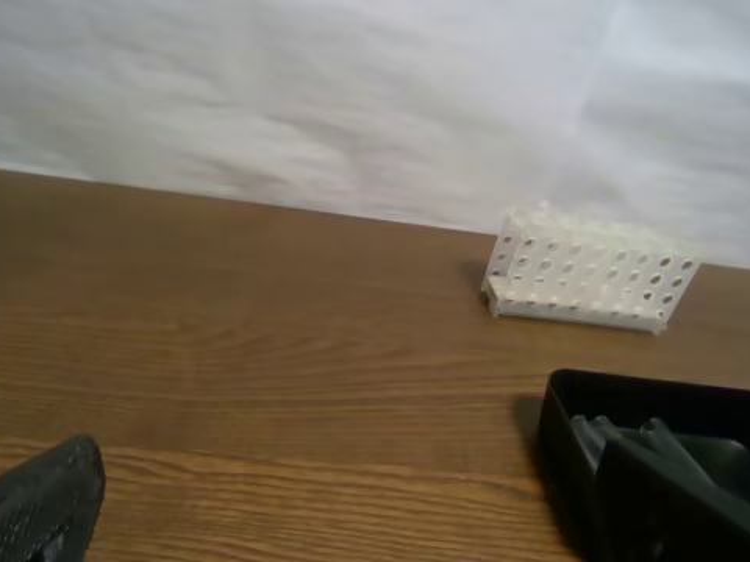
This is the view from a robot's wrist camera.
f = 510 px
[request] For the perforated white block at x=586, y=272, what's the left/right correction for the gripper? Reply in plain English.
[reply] The horizontal offset in the image from the tool tip to the perforated white block at x=586, y=272 is 0.214 meters right.
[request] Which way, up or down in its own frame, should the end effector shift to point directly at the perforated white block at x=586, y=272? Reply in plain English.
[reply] To aim directly at the perforated white block at x=586, y=272, the end effector must shift, in its own frame, down.
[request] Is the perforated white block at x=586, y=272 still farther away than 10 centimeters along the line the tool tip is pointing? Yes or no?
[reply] Yes
